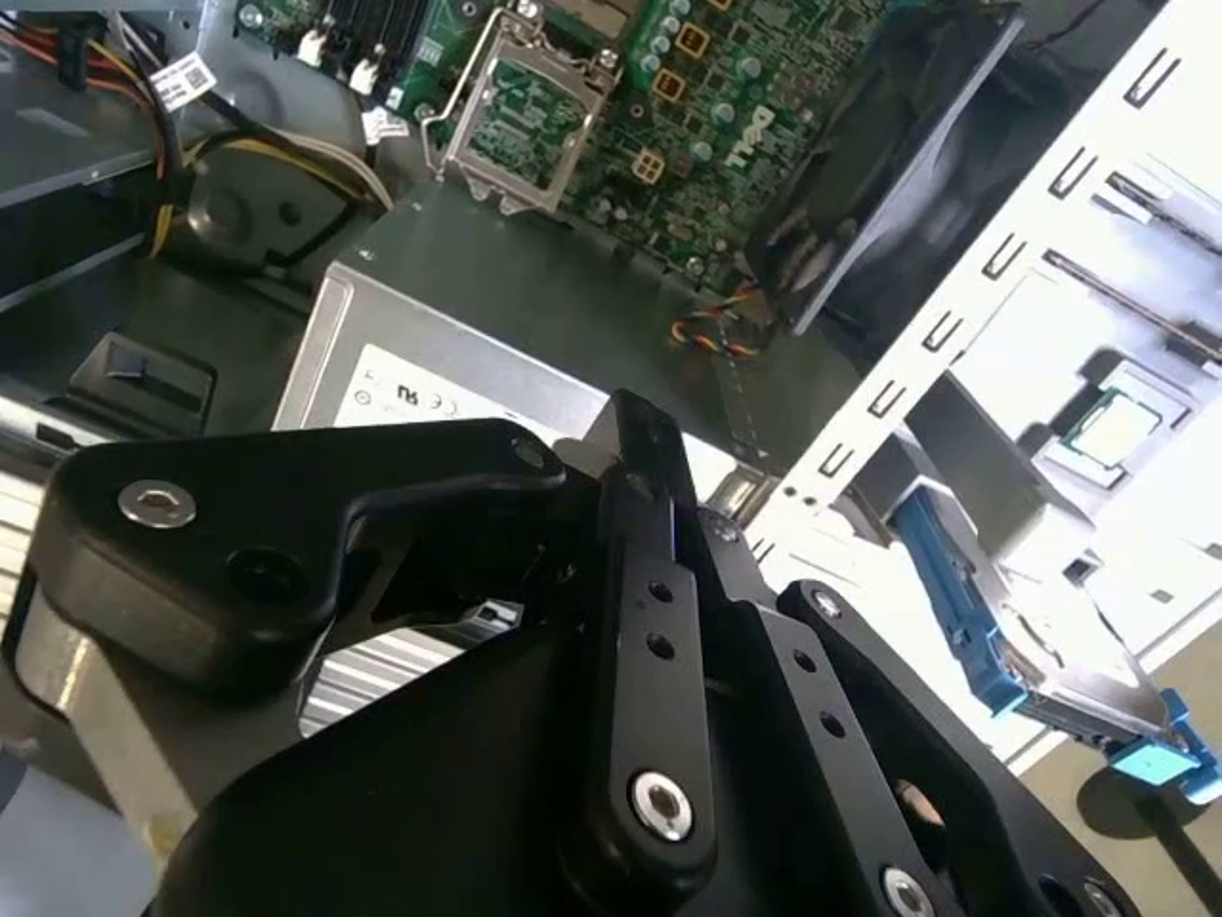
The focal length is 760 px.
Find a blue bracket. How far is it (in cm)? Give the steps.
Pixel: (969, 625)
Opposite edges: (934, 614), (979, 593)
Span in the image = √((979 - 934)² + (614 - 593)²) = 50 px
Real span ≈ 2.1 cm
Distance = focal length · real span / span in the image = 760 · 2.1 / 50 = 31.9 cm
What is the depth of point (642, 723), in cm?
6.9
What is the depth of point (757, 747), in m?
0.084
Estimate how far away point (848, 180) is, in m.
0.225
